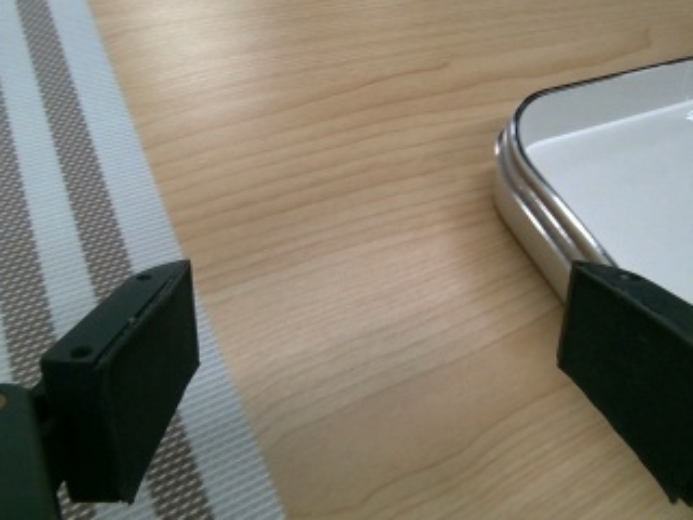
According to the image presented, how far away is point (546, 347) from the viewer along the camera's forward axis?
145 millimetres

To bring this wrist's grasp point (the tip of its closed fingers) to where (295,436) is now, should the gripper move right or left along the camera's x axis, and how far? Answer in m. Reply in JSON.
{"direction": "left", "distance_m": 0.020}

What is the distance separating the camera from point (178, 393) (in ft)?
0.285

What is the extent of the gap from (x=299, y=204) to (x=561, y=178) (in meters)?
0.100

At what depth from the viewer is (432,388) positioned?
0.431 ft

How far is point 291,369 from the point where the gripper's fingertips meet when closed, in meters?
0.034

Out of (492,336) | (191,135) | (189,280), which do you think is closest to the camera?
(189,280)

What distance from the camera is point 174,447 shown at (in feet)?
0.367

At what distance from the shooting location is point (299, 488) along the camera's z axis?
0.112 meters

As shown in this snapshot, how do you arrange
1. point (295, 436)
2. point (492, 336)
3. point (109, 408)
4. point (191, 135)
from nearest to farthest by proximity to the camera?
point (109, 408) → point (295, 436) → point (492, 336) → point (191, 135)

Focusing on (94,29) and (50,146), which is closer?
(50,146)

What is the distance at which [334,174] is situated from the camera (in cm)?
16.7

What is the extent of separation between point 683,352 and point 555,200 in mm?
84

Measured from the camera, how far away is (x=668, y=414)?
0.230ft

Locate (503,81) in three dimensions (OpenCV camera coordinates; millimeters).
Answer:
(71, -81, 213)

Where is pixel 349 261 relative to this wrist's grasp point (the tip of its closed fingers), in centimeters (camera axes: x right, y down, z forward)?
(-0.7, -0.7, 3.5)

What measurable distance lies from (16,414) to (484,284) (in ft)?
0.422

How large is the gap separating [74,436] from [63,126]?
12.9 cm

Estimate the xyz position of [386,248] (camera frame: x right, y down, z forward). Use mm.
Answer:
(13, -4, 154)

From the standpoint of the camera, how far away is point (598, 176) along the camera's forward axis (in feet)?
0.599

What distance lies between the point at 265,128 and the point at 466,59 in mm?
106

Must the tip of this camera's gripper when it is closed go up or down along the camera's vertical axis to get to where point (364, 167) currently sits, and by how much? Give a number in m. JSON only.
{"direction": "up", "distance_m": 0.041}

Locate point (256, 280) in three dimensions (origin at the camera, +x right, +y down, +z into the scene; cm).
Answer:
(-2.7, 0.6, 13.9)

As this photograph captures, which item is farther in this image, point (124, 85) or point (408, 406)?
point (124, 85)

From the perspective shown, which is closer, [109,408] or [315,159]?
[109,408]

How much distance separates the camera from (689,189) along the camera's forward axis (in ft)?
0.615

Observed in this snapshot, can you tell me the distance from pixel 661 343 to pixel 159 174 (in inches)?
5.61
